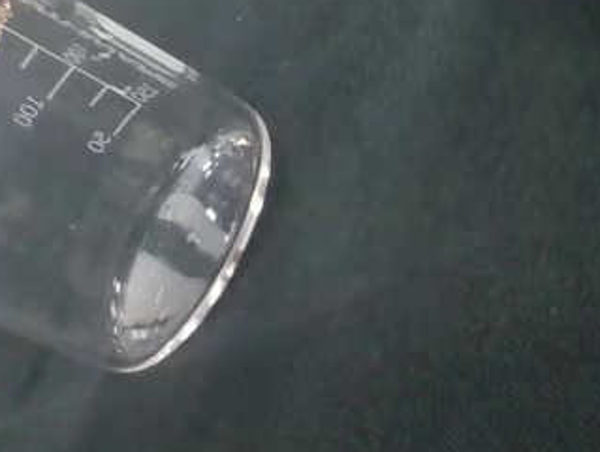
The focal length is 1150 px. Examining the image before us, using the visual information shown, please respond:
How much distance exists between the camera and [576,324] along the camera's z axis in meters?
0.135

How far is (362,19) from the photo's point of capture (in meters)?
0.228

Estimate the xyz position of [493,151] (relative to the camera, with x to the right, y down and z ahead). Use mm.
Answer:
(28, -11, 167)

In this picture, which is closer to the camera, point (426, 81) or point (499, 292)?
point (499, 292)

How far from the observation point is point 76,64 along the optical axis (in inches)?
8.49

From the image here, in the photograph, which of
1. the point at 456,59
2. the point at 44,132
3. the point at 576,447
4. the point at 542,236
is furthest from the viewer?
the point at 44,132

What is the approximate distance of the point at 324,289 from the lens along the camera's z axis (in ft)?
0.620

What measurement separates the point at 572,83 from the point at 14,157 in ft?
0.337

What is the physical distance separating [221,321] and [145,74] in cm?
5.1

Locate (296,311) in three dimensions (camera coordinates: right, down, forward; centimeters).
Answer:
(-0.1, 1.4, 19.3)

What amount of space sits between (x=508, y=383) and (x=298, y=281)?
6.4cm

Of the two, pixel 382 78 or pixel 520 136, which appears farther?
pixel 382 78

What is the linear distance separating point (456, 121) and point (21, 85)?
8.0cm

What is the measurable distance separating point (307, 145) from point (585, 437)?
0.108m

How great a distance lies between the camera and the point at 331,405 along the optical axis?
0.170 m

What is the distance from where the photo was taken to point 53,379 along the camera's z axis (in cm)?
27.6

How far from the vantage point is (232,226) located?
22.3cm

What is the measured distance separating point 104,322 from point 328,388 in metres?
0.068

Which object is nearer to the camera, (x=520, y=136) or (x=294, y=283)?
(x=520, y=136)

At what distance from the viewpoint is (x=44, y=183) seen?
0.212 metres

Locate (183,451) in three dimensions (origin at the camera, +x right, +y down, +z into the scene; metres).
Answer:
(-0.020, 0.039, 0.202)

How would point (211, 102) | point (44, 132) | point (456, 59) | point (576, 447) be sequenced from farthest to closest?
point (211, 102) > point (44, 132) > point (456, 59) > point (576, 447)

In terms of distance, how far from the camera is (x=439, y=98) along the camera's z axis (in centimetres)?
18.8
